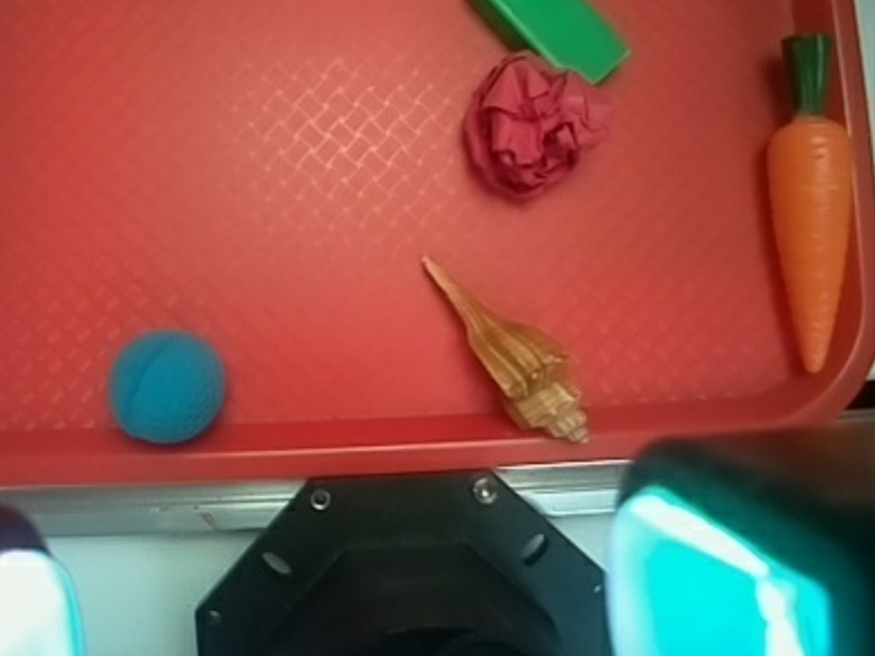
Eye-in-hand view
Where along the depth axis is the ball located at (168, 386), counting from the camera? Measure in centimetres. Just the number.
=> 25.2
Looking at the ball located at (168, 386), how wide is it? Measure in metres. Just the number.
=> 0.040
